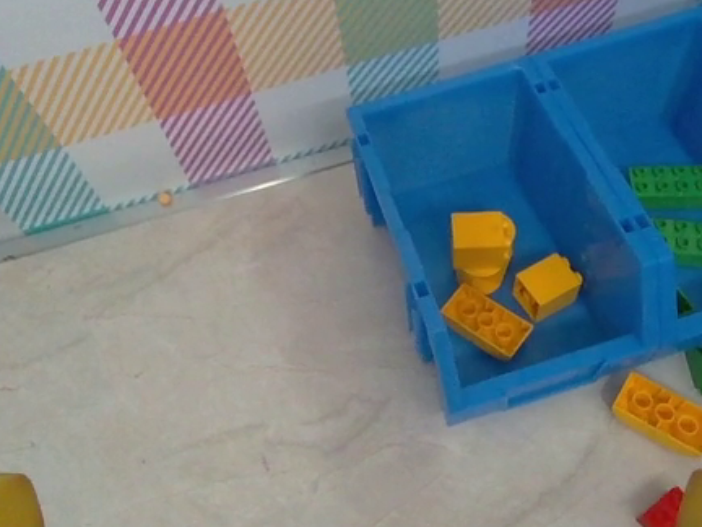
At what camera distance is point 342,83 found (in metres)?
0.589

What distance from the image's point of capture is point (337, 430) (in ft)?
1.587

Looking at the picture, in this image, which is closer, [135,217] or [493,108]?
[493,108]

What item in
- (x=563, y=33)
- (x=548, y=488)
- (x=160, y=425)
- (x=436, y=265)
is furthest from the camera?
(x=563, y=33)

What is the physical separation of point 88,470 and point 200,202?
260 millimetres

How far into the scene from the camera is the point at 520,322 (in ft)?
1.590

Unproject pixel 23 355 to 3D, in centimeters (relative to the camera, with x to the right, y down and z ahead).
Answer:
(-28.3, 7.9, 55.0)

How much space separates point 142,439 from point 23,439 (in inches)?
3.97

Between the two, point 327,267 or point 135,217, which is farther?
point 135,217

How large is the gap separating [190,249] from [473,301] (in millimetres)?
260

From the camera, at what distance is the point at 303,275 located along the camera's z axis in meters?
0.558

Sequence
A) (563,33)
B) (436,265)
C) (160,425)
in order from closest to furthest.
(160,425), (436,265), (563,33)

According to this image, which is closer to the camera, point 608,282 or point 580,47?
point 608,282

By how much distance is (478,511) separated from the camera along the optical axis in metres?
0.442

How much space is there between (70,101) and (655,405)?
51.7cm

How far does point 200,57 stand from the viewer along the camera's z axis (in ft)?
1.731

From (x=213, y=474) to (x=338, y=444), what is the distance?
0.097m

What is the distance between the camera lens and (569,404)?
473 millimetres

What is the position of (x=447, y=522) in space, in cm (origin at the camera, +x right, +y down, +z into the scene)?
(6.7, 18.0, 44.1)

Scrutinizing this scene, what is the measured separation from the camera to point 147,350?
0.538 m

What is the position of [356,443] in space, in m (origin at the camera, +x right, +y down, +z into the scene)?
(0.004, 0.134, 0.477)

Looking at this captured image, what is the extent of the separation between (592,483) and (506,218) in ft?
0.660

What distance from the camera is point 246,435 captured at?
0.491m
